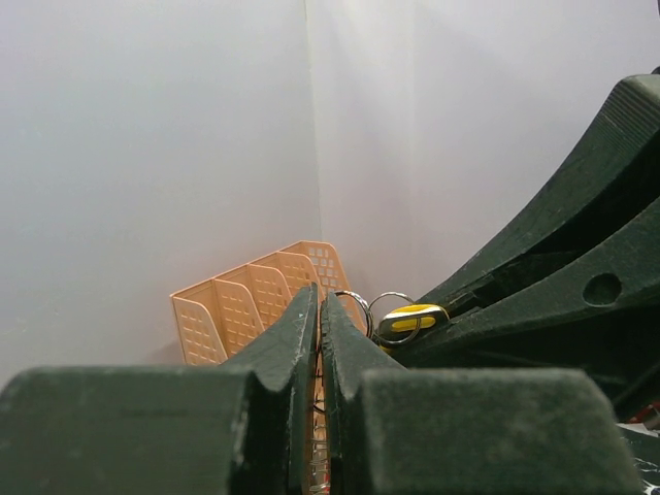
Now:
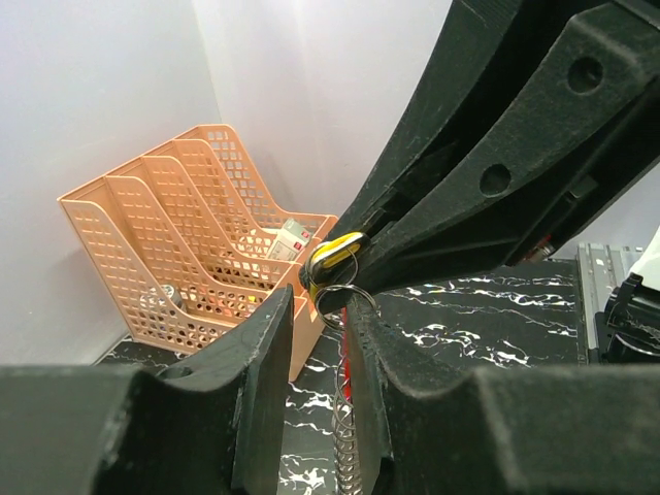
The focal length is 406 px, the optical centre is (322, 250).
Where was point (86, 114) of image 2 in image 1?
[209, 222]
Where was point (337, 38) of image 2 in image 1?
[446, 177]
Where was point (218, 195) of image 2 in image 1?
hidden
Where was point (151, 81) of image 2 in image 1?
[268, 198]
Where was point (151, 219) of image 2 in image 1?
[246, 325]
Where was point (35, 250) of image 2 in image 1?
[137, 338]
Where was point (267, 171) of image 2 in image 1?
[358, 290]
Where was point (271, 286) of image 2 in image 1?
hidden
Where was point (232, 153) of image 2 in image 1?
[329, 270]
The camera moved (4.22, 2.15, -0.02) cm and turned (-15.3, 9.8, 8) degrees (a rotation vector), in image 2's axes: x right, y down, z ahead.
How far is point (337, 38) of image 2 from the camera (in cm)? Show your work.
In image 1: (446, 177)
Lens distortion: small
With the camera's turn undone = (446, 177) rotated by (15.3, -9.8, -8) degrees = (361, 48)
Disparity in x = 361 - 337 = 24 px
Pixels from centre = 361 - 322 = 39 px
Depth = (focal length * move right - pixels from centre * move ahead) / disparity = (406 * 4.22 - 39 * (-0.02)) / 24 = (1713.32 - (-0.78)) / 24 = 1714.1 / 24 = 71.4 cm
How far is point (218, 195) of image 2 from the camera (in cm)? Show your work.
In image 1: hidden, so can't triangulate
Depth by eye ~ 77.5 cm
